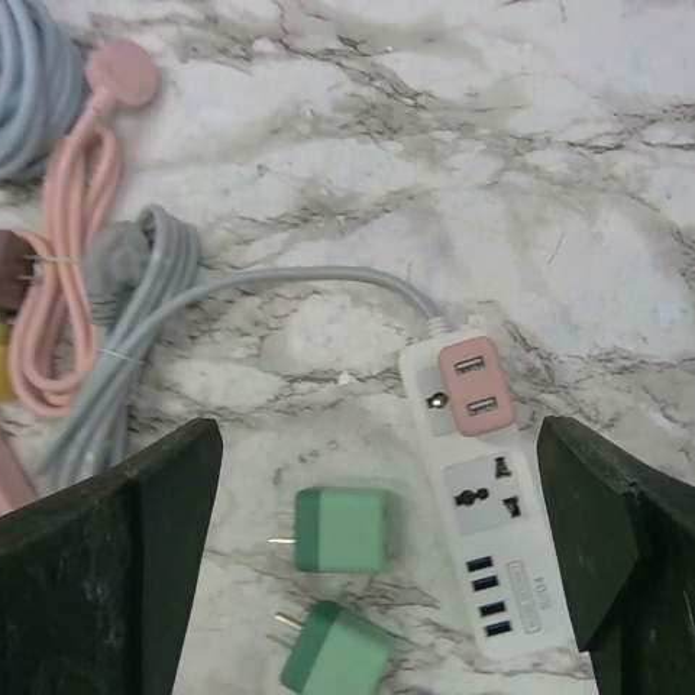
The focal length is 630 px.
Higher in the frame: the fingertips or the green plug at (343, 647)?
the fingertips
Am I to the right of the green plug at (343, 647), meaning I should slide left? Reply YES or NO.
YES
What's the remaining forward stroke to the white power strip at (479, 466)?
7.1 centimetres
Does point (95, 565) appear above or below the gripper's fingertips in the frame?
below
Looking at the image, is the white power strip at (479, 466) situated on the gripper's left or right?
right
